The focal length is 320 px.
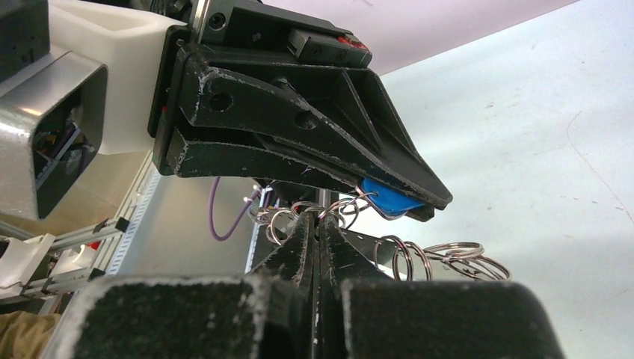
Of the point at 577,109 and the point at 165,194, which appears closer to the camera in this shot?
the point at 577,109

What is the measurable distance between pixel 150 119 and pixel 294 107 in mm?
60

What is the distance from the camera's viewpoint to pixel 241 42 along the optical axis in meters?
0.123

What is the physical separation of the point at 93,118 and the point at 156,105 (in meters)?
0.022

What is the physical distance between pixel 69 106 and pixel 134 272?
617 millimetres

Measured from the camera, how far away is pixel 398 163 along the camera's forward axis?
144mm

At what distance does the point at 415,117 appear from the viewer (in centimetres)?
51.5

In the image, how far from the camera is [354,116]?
0.149m

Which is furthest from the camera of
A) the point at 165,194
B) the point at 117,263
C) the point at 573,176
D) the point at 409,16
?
the point at 165,194

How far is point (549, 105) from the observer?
16.37 inches

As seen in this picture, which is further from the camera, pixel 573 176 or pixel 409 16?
pixel 409 16

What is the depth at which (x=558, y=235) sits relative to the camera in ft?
1.065

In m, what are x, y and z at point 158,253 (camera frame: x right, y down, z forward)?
(-0.312, 0.141, 0.618)

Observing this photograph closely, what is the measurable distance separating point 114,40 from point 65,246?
0.913m

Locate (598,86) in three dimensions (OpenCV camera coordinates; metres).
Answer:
(0.351, -0.119, 0.401)

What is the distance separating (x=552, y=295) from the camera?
299 mm

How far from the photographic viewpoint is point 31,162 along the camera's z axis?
82mm

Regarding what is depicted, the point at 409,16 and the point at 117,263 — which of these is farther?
the point at 117,263

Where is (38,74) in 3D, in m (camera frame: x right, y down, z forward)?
(-0.075, -0.028, 0.085)

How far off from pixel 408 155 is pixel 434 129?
0.358 meters

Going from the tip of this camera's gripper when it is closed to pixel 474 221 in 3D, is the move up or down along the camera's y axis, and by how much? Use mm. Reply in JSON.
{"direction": "down", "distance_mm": 31}

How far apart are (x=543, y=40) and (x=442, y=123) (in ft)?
0.664

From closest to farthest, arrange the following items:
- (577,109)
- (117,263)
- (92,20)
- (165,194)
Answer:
1. (92,20)
2. (577,109)
3. (117,263)
4. (165,194)

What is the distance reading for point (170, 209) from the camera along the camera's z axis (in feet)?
2.258

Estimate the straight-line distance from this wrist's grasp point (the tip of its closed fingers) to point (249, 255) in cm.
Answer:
38.2

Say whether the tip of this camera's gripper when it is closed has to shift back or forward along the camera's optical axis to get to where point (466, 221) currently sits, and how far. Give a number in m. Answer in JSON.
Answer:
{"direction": "forward", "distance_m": 0.229}

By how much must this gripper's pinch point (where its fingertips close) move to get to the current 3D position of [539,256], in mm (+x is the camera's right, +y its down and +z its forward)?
(223, 59, 173)
